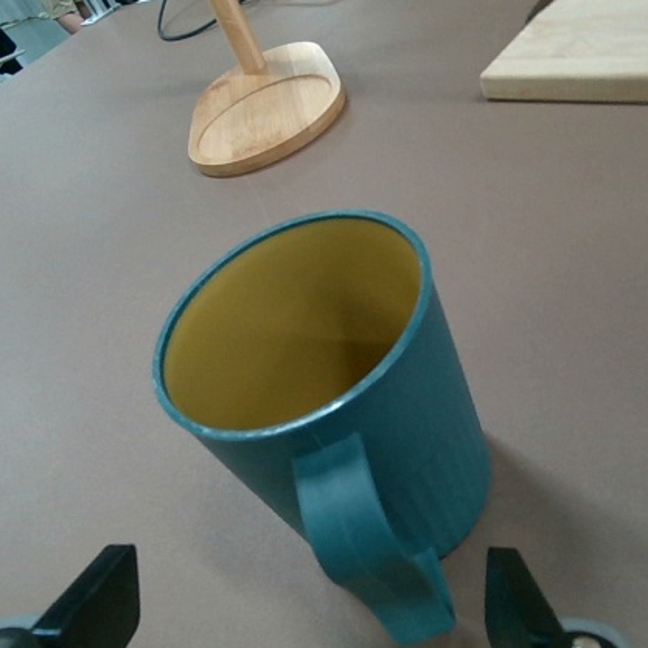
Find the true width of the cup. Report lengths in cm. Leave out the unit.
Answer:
7
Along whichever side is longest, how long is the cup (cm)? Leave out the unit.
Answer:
12
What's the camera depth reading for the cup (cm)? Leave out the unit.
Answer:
23
